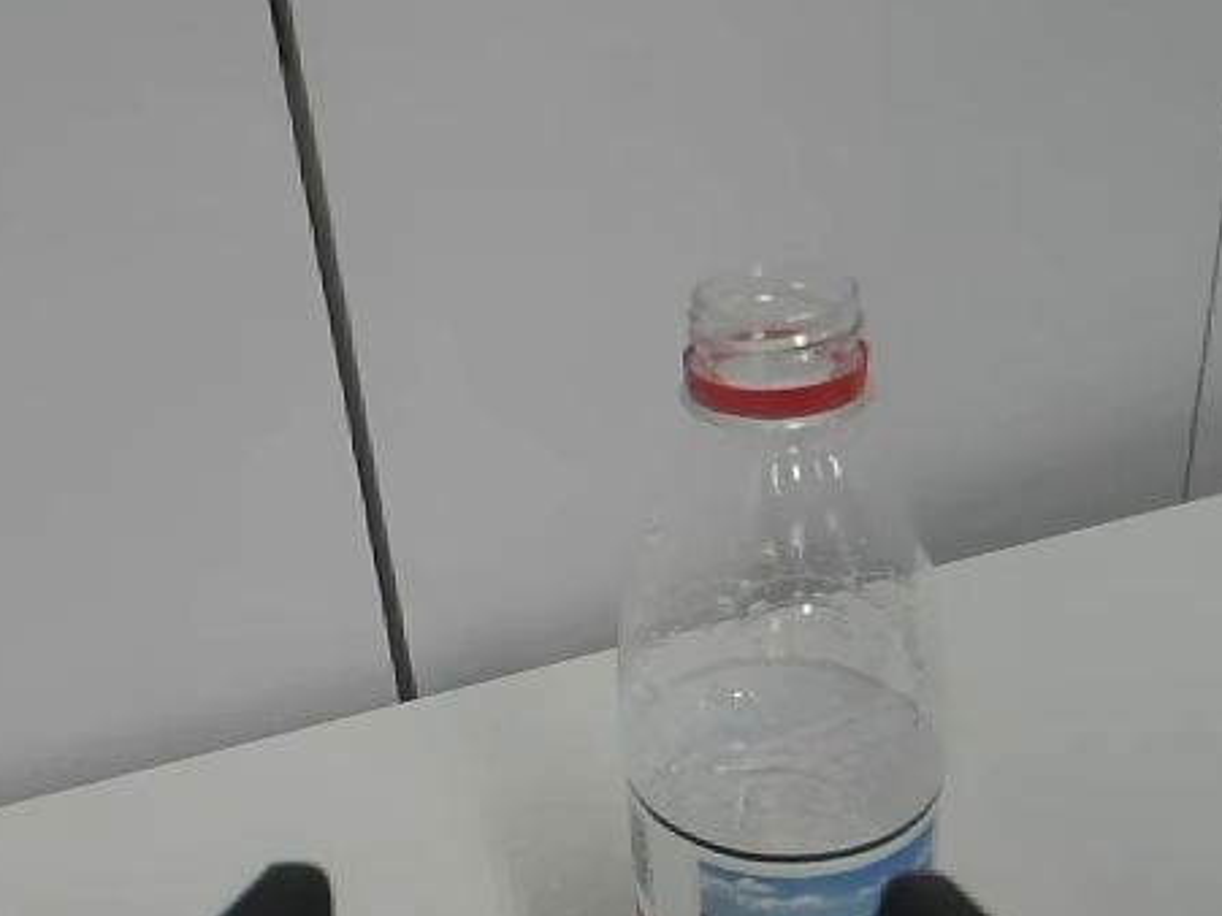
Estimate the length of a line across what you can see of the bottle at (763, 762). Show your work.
Actual span ≈ 6.0 cm
Edge pixels: (630, 772), (940, 749)
Span in the image = √((940 − 630)² + (772 − 749)²) = 311 px
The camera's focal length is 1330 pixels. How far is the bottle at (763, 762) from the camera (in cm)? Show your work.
Distance = focal length × actual span / span in the image = 1330 × 6.0 / 311 = 25.7 cm
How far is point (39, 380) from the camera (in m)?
0.448
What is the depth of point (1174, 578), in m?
0.555
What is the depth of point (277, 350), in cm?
46.9
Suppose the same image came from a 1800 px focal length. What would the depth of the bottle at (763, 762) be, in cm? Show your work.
Distance = focal length × actual span / span in the image = 1800 × 6.0 / 311 = 34.7 cm
